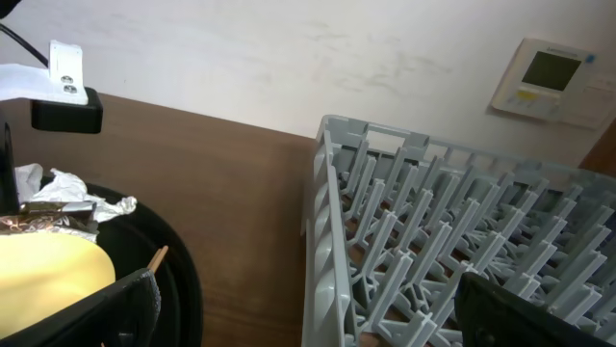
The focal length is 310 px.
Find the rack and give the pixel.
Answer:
[404, 222]

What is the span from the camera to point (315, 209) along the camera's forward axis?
30.2 centimetres

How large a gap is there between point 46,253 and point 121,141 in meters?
0.271

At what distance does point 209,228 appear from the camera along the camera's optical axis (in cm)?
34.9

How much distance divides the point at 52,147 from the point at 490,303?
0.519 meters

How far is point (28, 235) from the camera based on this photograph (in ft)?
0.755

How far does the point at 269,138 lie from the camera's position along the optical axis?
584mm

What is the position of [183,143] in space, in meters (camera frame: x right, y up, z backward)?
(-0.196, 0.047, -0.501)

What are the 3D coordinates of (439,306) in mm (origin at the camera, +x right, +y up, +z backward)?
(115, -115, -266)

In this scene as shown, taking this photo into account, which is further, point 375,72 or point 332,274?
point 375,72

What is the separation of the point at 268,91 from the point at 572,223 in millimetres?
557

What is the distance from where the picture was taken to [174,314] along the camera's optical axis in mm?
250

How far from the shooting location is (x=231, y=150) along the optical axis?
0.514 metres

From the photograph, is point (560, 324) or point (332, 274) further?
point (332, 274)

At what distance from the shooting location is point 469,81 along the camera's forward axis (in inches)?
22.07

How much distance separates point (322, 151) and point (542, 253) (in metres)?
0.259

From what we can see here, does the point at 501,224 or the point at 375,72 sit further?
the point at 375,72

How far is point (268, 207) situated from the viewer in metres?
0.404
